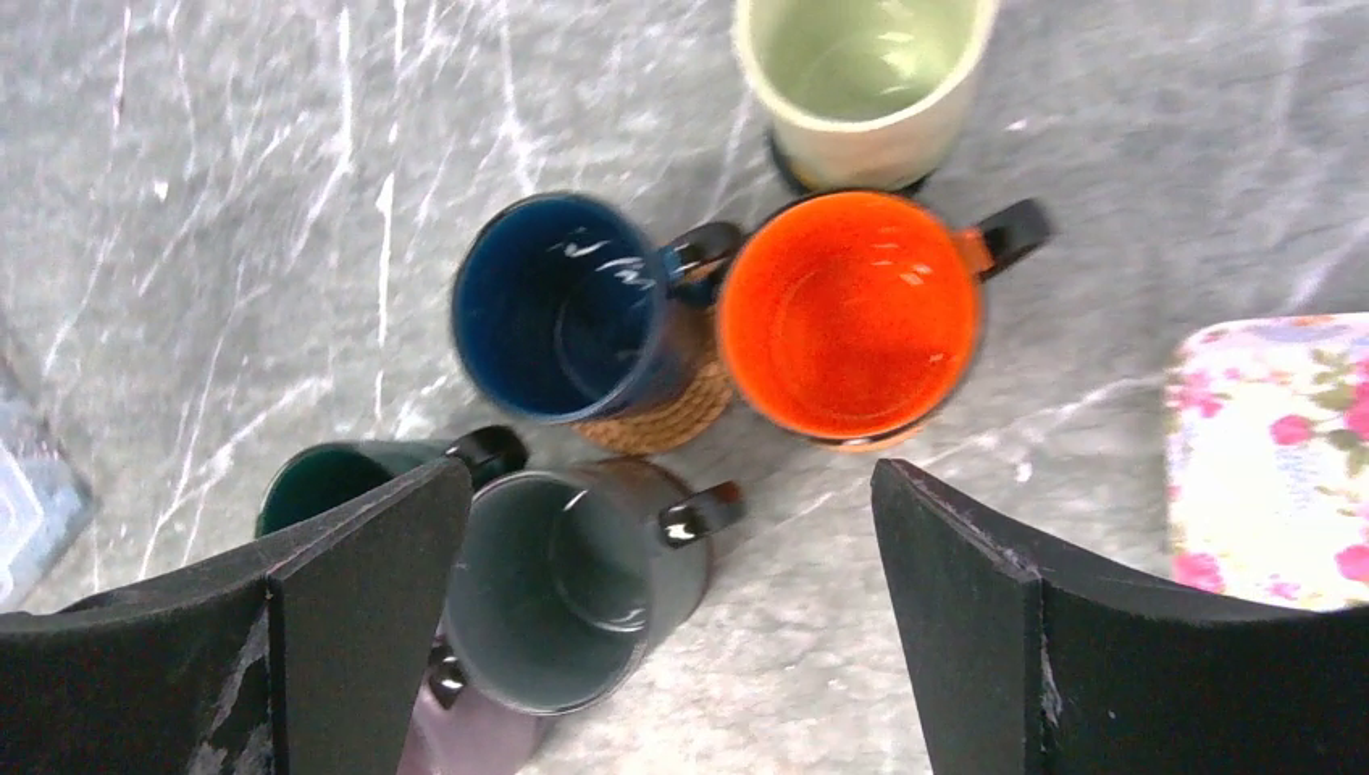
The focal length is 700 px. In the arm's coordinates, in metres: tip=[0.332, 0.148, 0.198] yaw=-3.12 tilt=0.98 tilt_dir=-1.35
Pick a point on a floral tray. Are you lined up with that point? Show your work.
Floral tray: pixel (1266, 396)
Going straight down, the gripper lands at: (807, 455)
Gap right in the picture ≈ 0.184 m
Gap up in the picture ≈ 0.023 m
Picture right, in the arm's axes = (cos(yaw), sin(yaw)) = (cos(-3.12), sin(-3.12)) = (-1.000, -0.022)
Picture up, in the arm's axes = (-sin(yaw), cos(yaw)) = (0.022, -1.000)
Move = gap right * picture right + gap up * picture up = 0.184 * (-1.000, -0.022) + 0.023 * (0.022, -1.000) = (-0.183, -0.027) m
Goal = tip + move = (0.332, 0.148) + (-0.183, -0.027) = (0.149, 0.121) m
Length of the move = sqrt((-0.183)^2 + (-0.027)^2) = 0.185 m
Lined up (within 0.02 m)? 0.185 >= 0.02, so no
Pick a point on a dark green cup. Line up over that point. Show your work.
Dark green cup: pixel (334, 472)
Going straight down, the gripper lands at: (807, 455)
Gap right in the picture ≈ -0.194 m
Gap up in the picture ≈ -0.007 m
Picture right, in the arm's axes = (cos(yaw), sin(yaw)) = (cos(-3.12), sin(-3.12)) = (-1.000, -0.022)
Picture up, in the arm's axes = (-sin(yaw), cos(yaw)) = (0.022, -1.000)
Move = gap right * picture right + gap up * picture up = -0.194 * (-1.000, -0.022) + (-0.007) * (0.022, -1.000) = (0.194, 0.011) m
Goal = tip + move = (0.332, 0.148) + (0.194, 0.011) = (0.526, 0.159) m
Length of the move = sqrt(0.194^2 + 0.011^2) = 0.194 m
Lined up to begin with (within 0.02 m)? 0.194 >= 0.02, so no
